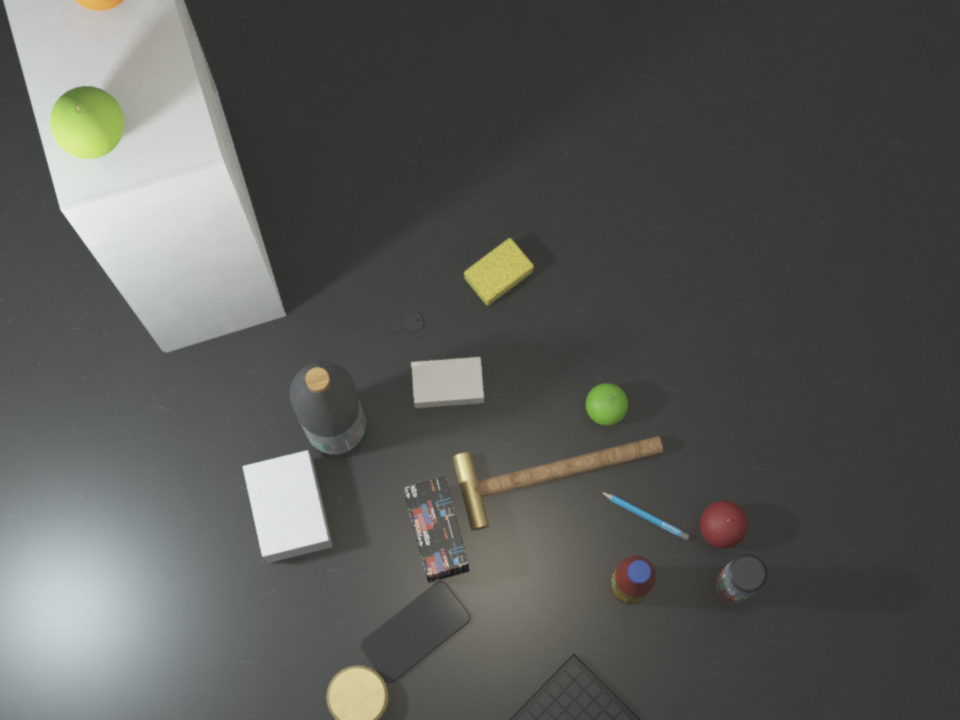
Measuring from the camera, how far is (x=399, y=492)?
2.390 m

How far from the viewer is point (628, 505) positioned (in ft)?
7.797

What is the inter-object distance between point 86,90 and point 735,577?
1063 mm

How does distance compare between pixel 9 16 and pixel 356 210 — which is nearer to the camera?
pixel 9 16

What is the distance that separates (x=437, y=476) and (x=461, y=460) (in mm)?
48

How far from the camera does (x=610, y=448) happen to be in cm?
238.7

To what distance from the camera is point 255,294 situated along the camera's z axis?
7.617 feet

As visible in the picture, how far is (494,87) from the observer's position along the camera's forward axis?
2.552 meters

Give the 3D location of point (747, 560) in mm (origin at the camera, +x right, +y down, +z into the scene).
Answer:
(363, 272, 2231)

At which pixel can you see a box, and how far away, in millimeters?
(436,529), 2297 millimeters

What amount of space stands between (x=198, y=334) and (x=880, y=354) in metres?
1.010

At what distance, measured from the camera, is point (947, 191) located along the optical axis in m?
2.509

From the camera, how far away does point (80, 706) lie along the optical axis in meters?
2.312

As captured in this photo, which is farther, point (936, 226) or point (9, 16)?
point (936, 226)

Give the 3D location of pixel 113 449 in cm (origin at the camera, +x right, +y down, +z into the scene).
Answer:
(-53.7, 13.1, 240.6)

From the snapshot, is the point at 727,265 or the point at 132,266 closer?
the point at 132,266

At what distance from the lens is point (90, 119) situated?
1795 millimetres

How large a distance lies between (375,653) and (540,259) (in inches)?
25.01
